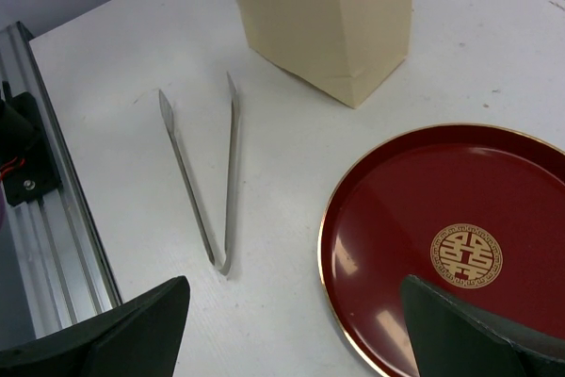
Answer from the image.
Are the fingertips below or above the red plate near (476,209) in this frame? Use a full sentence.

In the frame, the fingertips are below the red plate near (476,209).

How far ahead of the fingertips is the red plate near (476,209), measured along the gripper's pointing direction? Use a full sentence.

The approach depth from the fingertips to the red plate near (476,209) is about 19.2 cm.

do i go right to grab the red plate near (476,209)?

yes

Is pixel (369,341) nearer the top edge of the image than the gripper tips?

No.

